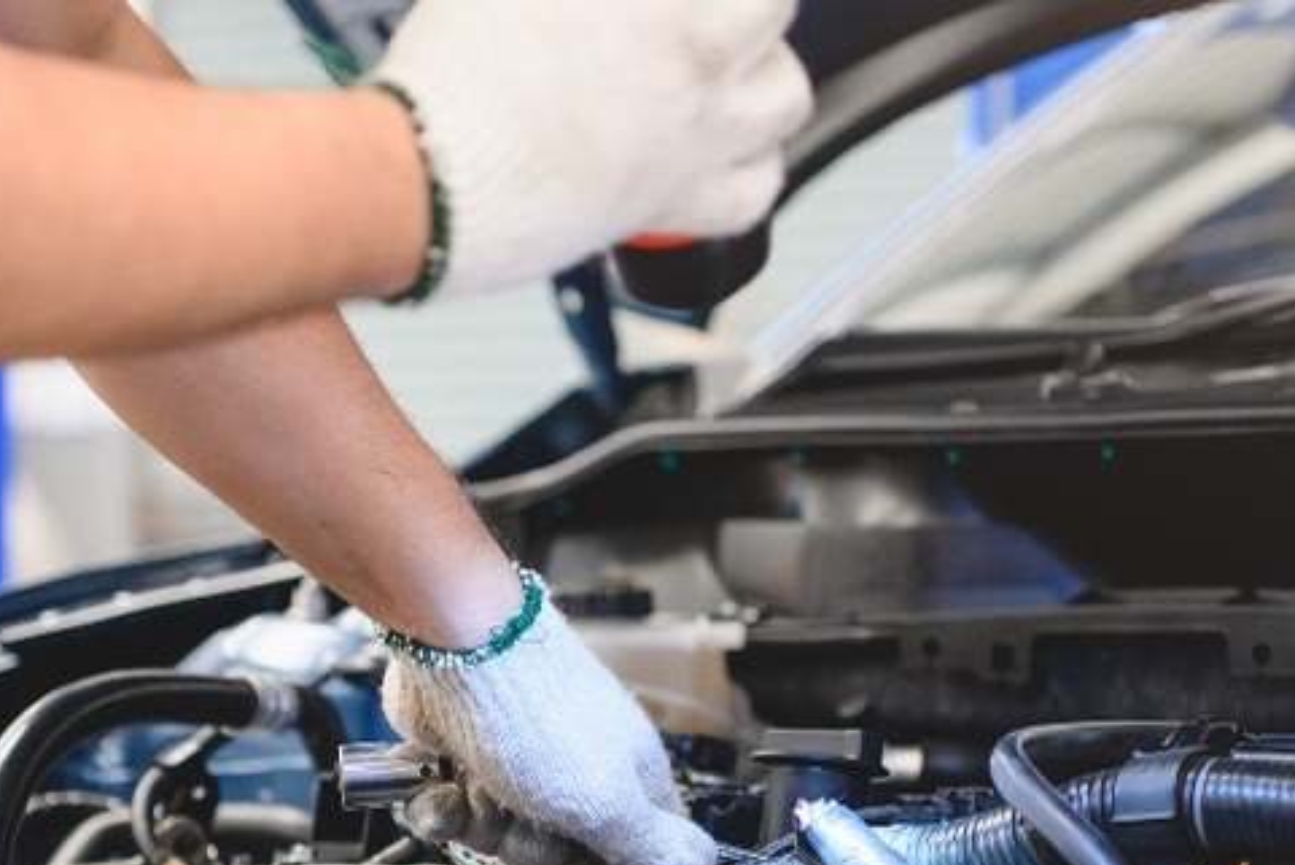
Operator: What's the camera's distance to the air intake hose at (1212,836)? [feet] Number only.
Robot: 5
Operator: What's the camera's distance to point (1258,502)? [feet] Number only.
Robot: 6
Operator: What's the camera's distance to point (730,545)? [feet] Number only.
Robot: 6
